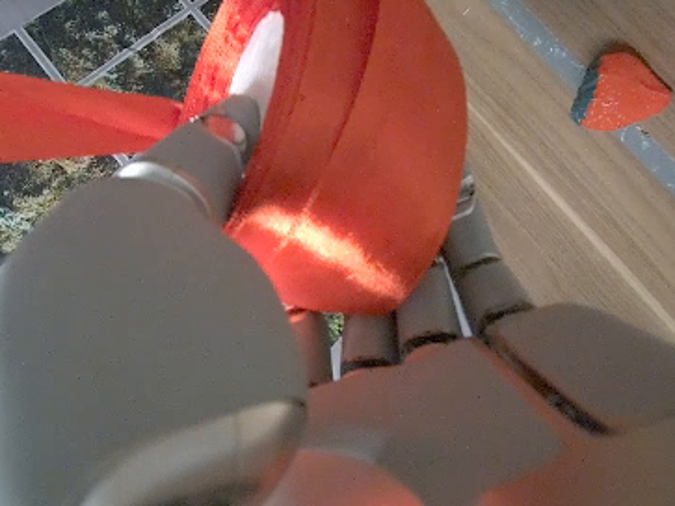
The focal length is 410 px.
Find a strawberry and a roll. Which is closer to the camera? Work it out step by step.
Strawberry: at (618, 90), depth ≈ 25.2 cm
Roll: at (344, 105), depth ≈ 9.7 cm
Comparison: 9.7 < 25.2
Closer: roll
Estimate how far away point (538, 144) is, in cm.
36.5
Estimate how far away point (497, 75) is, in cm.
35.1
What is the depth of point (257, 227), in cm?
10.1
